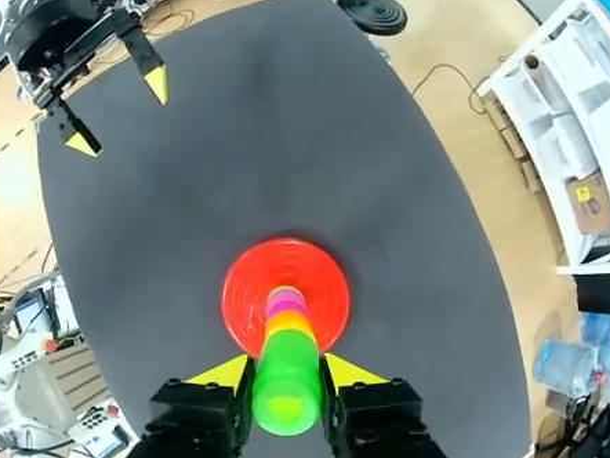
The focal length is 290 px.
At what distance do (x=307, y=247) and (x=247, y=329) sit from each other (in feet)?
0.43

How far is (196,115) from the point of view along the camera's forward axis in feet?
1.38

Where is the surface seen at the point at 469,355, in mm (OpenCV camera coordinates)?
(276, 202, 394)

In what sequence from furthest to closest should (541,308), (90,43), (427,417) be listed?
(541,308), (427,417), (90,43)

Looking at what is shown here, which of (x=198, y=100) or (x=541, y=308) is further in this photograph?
(x=541, y=308)

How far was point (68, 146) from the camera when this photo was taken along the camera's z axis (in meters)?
0.40

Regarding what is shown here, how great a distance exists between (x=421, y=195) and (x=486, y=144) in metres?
1.21

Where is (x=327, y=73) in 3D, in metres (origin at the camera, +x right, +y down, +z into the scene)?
(0.040, -0.265, 0.447)

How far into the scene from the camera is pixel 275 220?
40.5cm

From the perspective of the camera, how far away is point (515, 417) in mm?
378

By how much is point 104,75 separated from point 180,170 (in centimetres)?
31.4

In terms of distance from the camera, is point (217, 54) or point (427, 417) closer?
point (427, 417)

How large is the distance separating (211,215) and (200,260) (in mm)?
64

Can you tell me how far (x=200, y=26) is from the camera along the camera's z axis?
1.476ft

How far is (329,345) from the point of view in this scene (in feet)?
1.20

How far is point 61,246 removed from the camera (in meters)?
0.38

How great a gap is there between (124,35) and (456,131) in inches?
57.45

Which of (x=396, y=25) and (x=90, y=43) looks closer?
(x=90, y=43)

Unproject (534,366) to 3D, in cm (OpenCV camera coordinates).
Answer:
(129.7, 72.5, 111.0)

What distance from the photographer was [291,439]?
1.172ft

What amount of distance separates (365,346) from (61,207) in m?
0.56

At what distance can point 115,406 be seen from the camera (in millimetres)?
455

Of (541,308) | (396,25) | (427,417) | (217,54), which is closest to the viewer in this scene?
(427,417)
